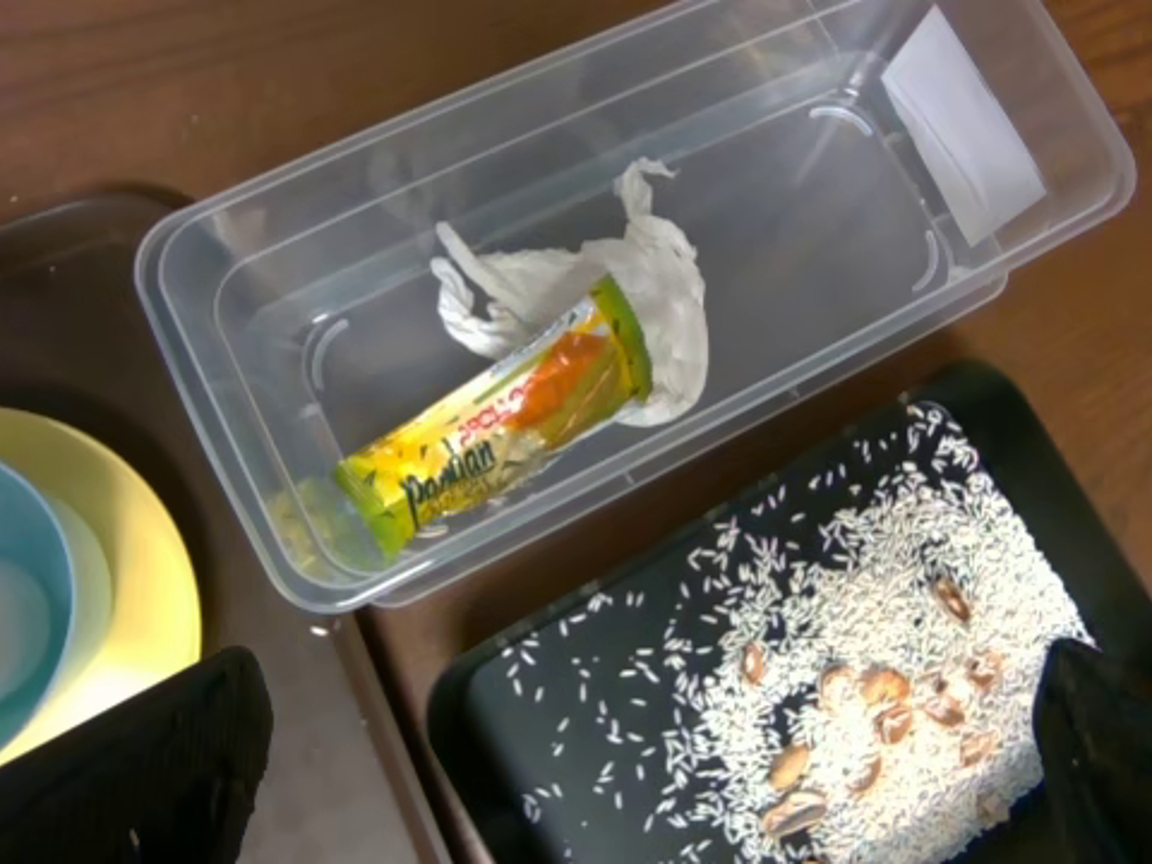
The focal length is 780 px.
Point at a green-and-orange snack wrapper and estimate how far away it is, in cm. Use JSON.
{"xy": [490, 433], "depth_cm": 30.7}
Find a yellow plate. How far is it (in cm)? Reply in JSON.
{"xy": [75, 469], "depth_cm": 29.6}
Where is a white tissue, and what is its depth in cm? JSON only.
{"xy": [534, 284], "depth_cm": 31.9}
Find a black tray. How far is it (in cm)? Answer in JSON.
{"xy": [481, 730], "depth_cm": 31.5}
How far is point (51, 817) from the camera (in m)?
0.062
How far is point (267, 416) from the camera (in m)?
0.265
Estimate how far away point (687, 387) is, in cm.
32.0
